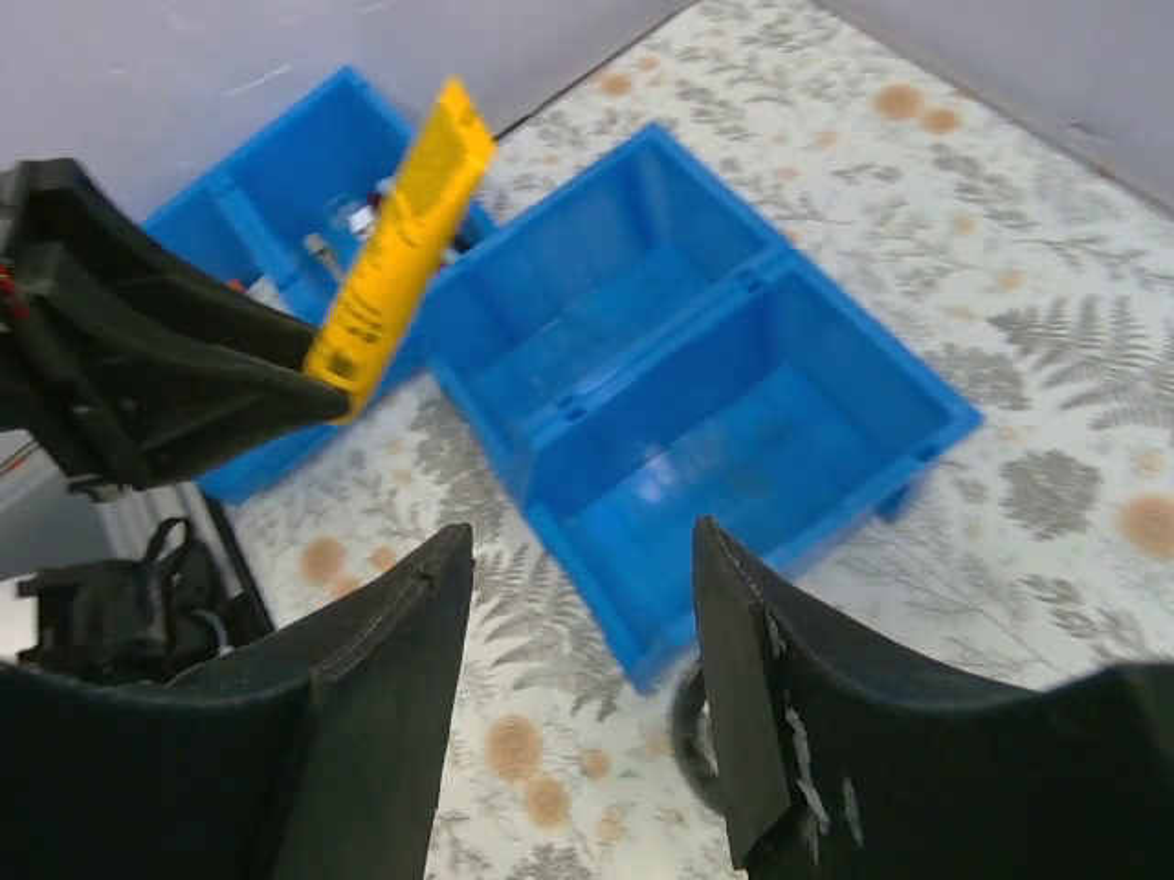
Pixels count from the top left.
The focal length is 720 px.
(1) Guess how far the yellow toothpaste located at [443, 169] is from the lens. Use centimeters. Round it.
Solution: 24 centimeters
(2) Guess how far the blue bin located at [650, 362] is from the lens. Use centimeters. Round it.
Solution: 44 centimeters
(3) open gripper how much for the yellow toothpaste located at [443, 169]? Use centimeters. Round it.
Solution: 3 centimeters
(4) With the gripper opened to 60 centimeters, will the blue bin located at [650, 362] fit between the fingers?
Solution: yes
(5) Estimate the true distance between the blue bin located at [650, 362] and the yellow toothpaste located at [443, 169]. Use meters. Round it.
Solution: 0.22 meters
